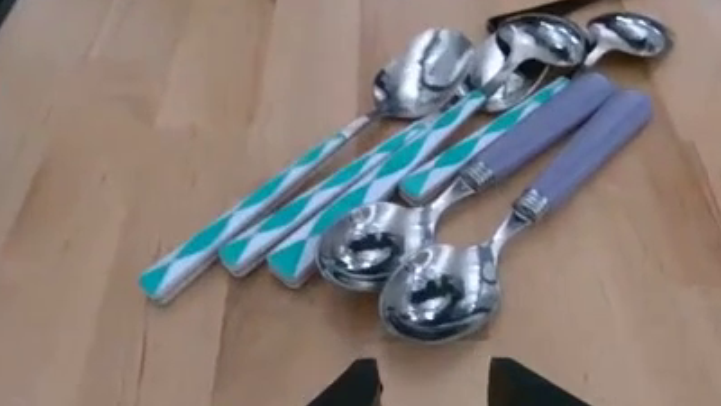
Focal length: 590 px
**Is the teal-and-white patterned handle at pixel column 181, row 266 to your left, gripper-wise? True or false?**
True

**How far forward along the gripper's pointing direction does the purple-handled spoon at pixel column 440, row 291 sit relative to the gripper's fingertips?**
8.0cm

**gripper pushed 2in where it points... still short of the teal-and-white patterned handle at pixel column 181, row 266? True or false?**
True

